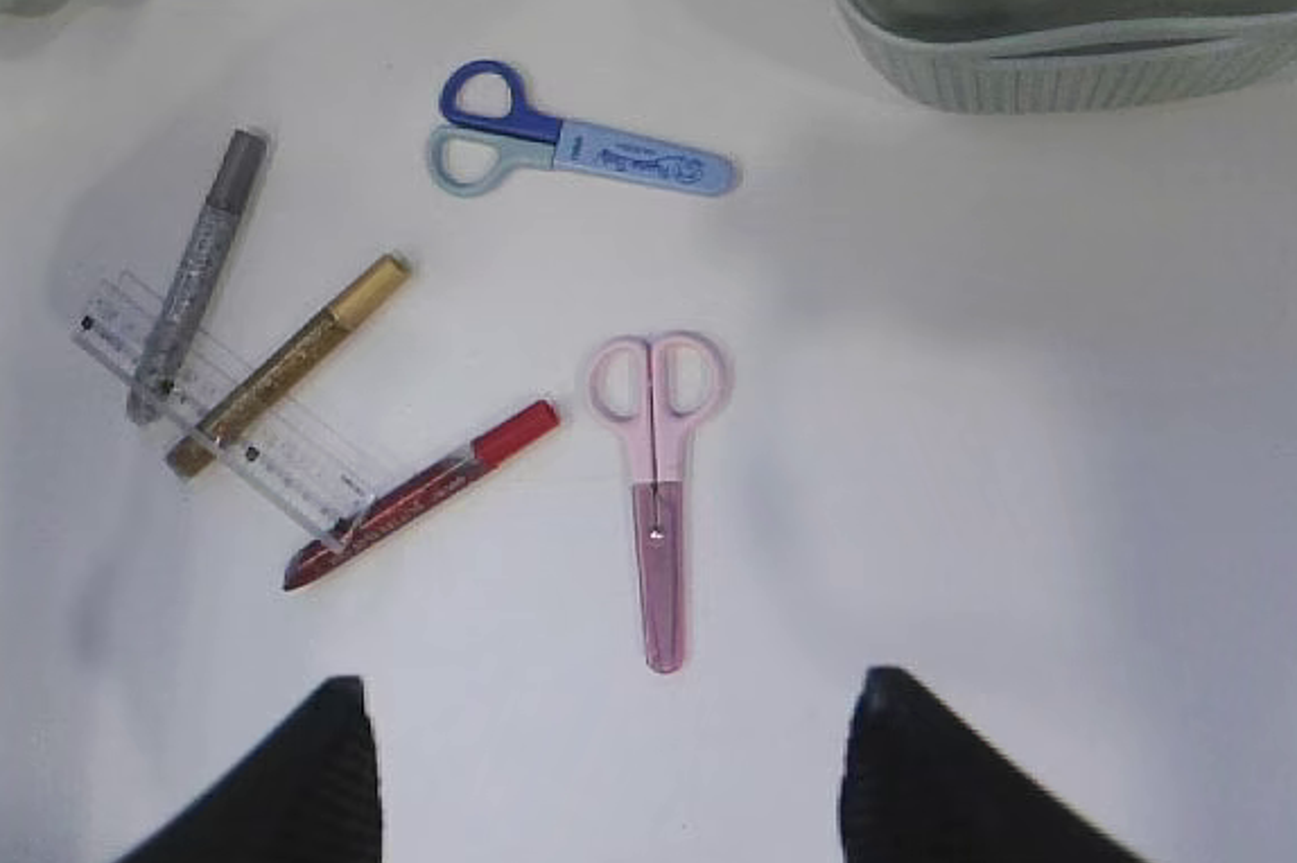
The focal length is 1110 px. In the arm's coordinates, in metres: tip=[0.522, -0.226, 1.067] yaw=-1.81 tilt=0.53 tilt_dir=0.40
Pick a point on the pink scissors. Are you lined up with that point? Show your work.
Pink scissors: pixel (658, 432)
Spot straight below the gripper: (851, 533)
Gap right in the picture ≈ -0.069 m
Gap up in the picture ≈ 0.037 m
Picture right, in the arm's axes = (cos(yaw), sin(yaw)) = (cos(-1.81), sin(-1.81)) = (-0.237, -0.972)
Picture up, in the arm's axes = (-sin(yaw), cos(yaw)) = (0.972, -0.237)
Move = gap right · picture right + gap up · picture up = -0.069 · (-0.237, -0.972) + 0.037 · (0.972, -0.237) = (0.052, 0.058) m
New position = tip + move = (0.522, -0.226) + (0.052, 0.058) = (0.574, -0.168) m
Distance to move = √(0.052² + 0.058²) = 0.078 m
Lined up (within 0.02 m)? 0.078 ≥ 0.02, so no
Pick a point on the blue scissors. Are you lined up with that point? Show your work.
Blue scissors: pixel (527, 138)
Spot straight below the gripper: (851, 533)
Gap right in the picture ≈ -0.122 m
Gap up in the picture ≈ 0.150 m
Picture right, in the arm's axes = (cos(yaw), sin(yaw)) = (cos(-1.81), sin(-1.81)) = (-0.237, -0.972)
Picture up, in the arm's axes = (-sin(yaw), cos(yaw)) = (0.972, -0.237)
Move = gap right · picture right + gap up · picture up = -0.122 · (-0.237, -0.972) + 0.150 · (0.972, -0.237) = (0.175, 0.083) m
New position = tip + move = (0.522, -0.226) + (0.175, 0.083) = (0.697, -0.143) m
Distance to move = √(0.175² + 0.083²) = 0.194 m
Lined up (within 0.02 m)? 0.194 ≥ 0.02, so no
